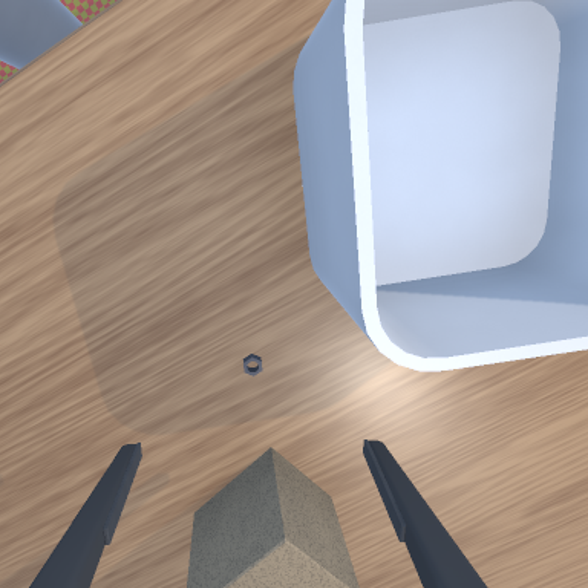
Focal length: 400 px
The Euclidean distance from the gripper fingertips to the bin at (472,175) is 157 mm.
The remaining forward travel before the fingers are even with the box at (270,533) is 16 mm.
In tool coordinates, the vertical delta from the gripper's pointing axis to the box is 59 mm down.
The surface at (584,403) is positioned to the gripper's right.
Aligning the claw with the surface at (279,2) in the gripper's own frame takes 11 mm to the right and 165 mm up.
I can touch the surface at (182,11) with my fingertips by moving 29 mm to the left, 161 mm up and 67 mm forward.
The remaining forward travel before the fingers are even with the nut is 67 mm.
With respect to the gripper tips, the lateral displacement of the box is 9 mm to the right.
